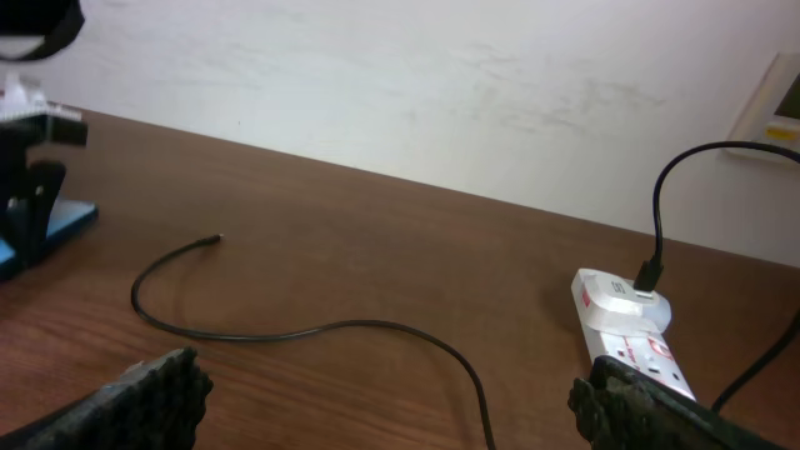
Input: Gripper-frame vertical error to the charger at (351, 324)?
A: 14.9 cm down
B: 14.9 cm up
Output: A
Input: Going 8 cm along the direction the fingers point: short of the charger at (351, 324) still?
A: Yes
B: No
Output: A
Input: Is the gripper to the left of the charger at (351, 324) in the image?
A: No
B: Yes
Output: A
